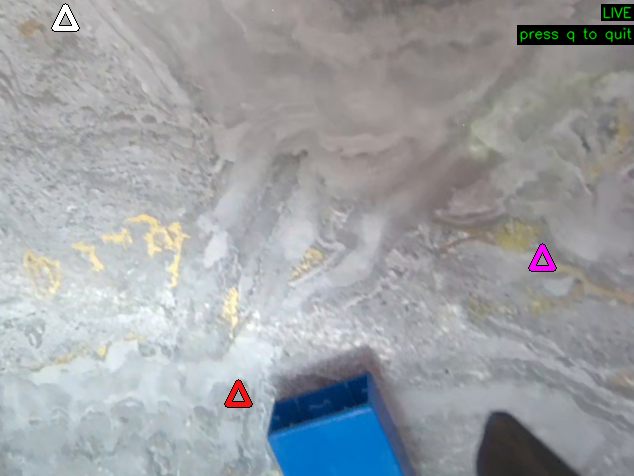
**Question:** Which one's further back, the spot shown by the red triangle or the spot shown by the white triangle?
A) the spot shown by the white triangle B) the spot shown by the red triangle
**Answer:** B

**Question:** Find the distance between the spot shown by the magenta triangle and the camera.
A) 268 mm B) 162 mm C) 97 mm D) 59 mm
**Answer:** B

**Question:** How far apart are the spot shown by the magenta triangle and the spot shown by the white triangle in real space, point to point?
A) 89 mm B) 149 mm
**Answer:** B

